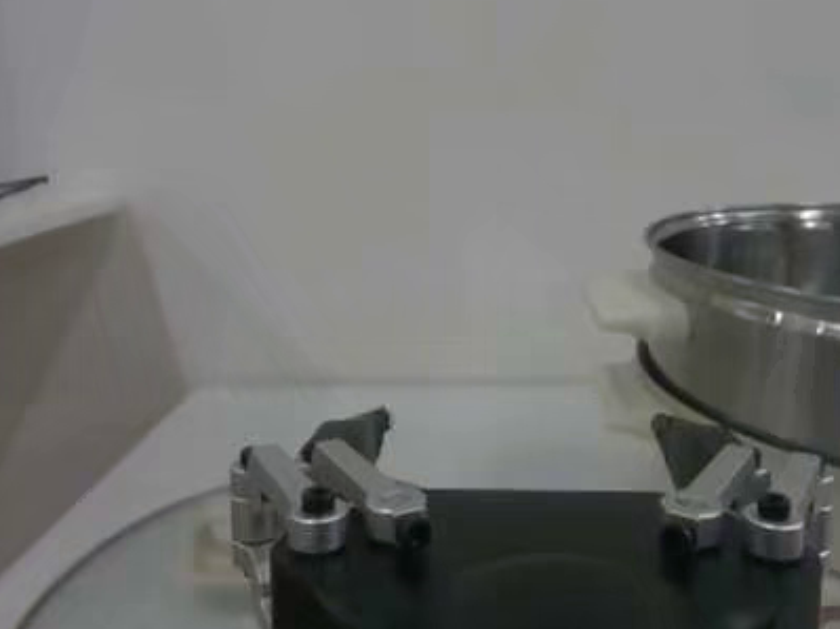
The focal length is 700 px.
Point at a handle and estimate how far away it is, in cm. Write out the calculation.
Location: (634, 310)
Opposite edges: (590, 307), (685, 307)
Span in pixels = 685 - 590 = 95 px
Actual span: about 4.7 cm
Depth = focal length * actual span / span in pixels = 700 * 4.7 / 95 = 34.6 cm
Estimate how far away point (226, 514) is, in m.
0.521
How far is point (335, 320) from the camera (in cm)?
72.6
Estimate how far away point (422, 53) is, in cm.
66.2
